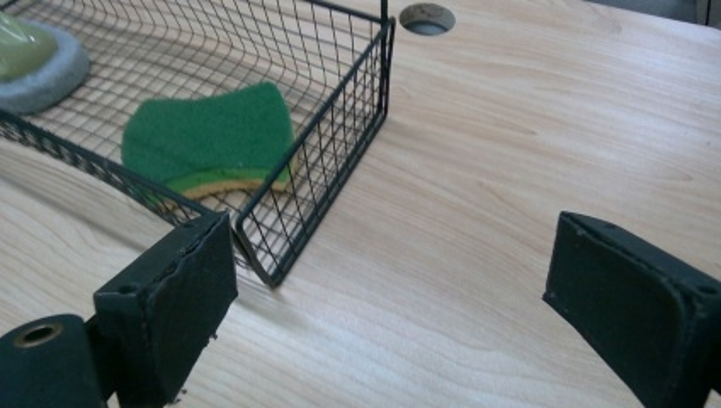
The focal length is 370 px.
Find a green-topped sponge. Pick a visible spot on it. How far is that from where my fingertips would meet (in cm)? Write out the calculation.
Where the fingertips would meet: pixel (389, 225), depth ≈ 11.2 cm
Green-topped sponge: pixel (206, 145), depth ≈ 21.9 cm
Ahead = object depth - fingertip depth = 21.9 - 11.2 = 10.7 cm
Right of the fingertips ≈ -10.0 cm
Down from the fingertips ≈ -4.1 cm
Total distance = sqrt(ahead^2 + right^2 + down^2) = sqrt(10.7^2 + (-10.0)^2 + (-4.1)^2) = 15.2 cm
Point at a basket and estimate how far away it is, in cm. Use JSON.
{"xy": [184, 48], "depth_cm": 30.5}
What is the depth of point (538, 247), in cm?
21.1
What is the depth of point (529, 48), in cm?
30.4
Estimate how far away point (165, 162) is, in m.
0.21
